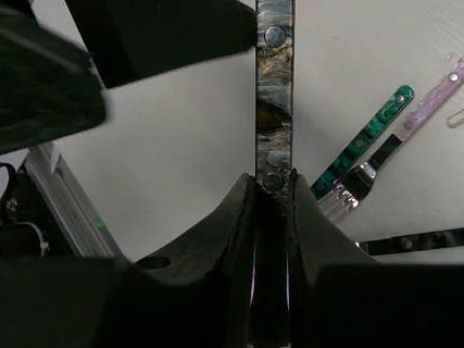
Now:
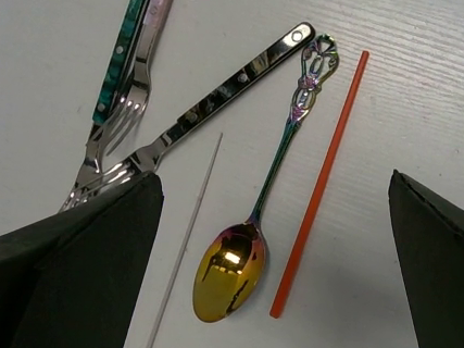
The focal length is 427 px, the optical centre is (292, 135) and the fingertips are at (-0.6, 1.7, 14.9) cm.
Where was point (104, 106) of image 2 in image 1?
[323, 186]
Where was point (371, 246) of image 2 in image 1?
out of view
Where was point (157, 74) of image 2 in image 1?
[382, 180]
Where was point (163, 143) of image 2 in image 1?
[362, 247]
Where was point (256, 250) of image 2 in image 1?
out of view
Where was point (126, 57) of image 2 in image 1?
[362, 153]
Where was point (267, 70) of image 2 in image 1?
out of view
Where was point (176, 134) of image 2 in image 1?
[382, 249]
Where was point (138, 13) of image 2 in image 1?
[389, 118]
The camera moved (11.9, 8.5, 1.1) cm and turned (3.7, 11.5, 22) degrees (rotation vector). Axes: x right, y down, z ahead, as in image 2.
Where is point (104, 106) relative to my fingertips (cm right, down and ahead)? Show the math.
Match in image 1: (323, 186)
Lens distortion: small
Corrected for the turn = (323, 186) rotated by (-3.7, -11.5, -22) degrees = (261, 215)
Parallax in x = 261 − 104 = 157 px
Pixels from centre = 261 − 292 = -31 px
Depth = (focal length × move right − pixels from centre × move ahead) ÷ parallax = (427 × 11.9 − (-31) × 1.1) ÷ 157 = (5081.3 − (-34.1)) ÷ 157 = 5115.4 ÷ 157 = 32.6 cm
Right of the camera = (x − centre x) × depth ÷ focal length = (104 − 292) × 32.6 ÷ 427 = -14.4 cm
Down from the camera = (y − centre y) × depth ÷ focal length = (106 − 135) × 32.6 ÷ 427 = -2.2 cm
Offset = (right, down, depth) − fingertips = (-14.4, -2.2, 32.6) − (-0.6, 1.7, 14.9) = (-13.8, -3.9, 17.7) cm
Is that point where the fingertips would close? no
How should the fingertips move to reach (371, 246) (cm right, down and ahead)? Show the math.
Match in image 1: out of view, so can't triangulate
Depth by eye ≈ 27.5 cm
Right of the camera = (x − centre x) × depth ÷ focal length = (371 − 292) × 27.5 ÷ 427 = 5.1 cm
Down from the camera = (y − centre y) × depth ÷ focal length = (246 − 135) × 27.5 ÷ 427 = 7.1 cm
Offset = (right, down, depth) − fingertips = (5.1, 7.1, 27.5) − (-0.6, 1.7, 14.9) = (5.7, 5.4, 12.6) cm
Is that point where the fingertips would close? no
